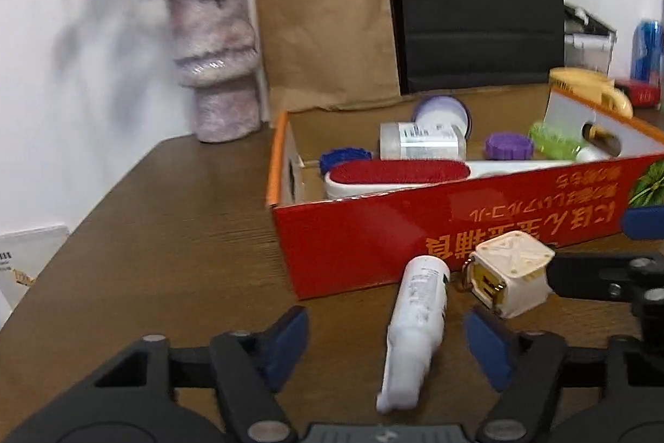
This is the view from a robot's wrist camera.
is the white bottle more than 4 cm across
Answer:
No
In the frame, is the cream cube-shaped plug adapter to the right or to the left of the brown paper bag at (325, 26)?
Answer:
Right
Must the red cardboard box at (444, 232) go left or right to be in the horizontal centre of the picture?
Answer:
Left
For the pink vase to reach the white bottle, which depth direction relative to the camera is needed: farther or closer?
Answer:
Closer
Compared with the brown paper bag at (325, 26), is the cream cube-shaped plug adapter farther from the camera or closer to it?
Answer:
Closer
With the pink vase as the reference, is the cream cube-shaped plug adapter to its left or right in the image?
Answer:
Right
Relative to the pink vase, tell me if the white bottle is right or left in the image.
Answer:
Right
